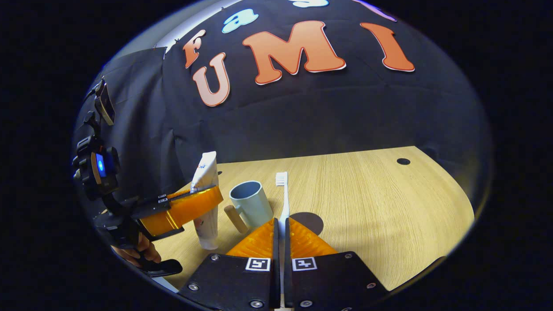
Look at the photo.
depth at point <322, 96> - 451 millimeters
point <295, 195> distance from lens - 372 millimeters
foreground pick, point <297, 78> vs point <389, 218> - point <389, 218>
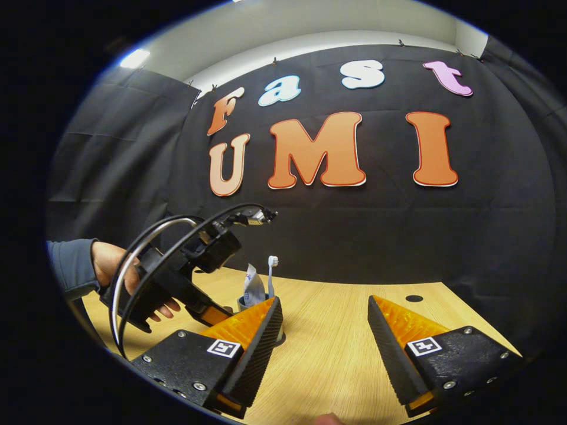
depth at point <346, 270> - 580 millimeters
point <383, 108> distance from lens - 479 millimeters
